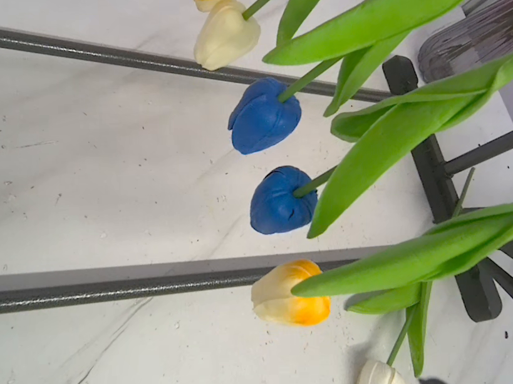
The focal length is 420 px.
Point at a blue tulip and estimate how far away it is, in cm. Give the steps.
Location: (271, 124)
Edges: (241, 98), (282, 139)
Span in the image = sqrt((282 - 241)^2 + (139 - 98)^2) = 58 px
True span: about 3.3 cm
Distance = focal length * true span / span in the image = 420 * 3.3 / 58 = 23.9 cm
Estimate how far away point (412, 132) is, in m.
0.176
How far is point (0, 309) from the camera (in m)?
0.258
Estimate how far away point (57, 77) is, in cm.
34.9
